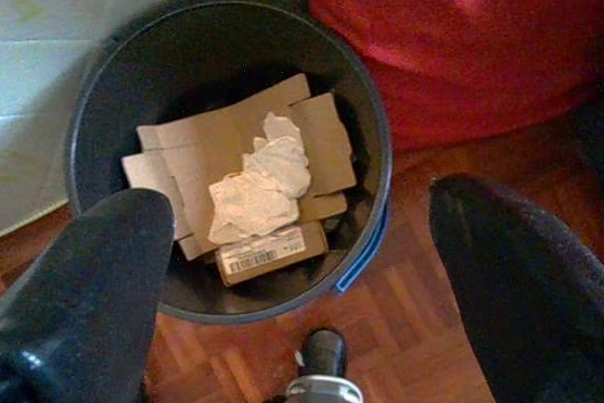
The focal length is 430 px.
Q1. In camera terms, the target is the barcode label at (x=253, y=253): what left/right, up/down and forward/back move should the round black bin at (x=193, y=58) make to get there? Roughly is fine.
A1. 54 millimetres to the right, 197 millimetres down, 57 millimetres forward

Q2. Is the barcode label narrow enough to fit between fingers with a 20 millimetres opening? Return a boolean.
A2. false

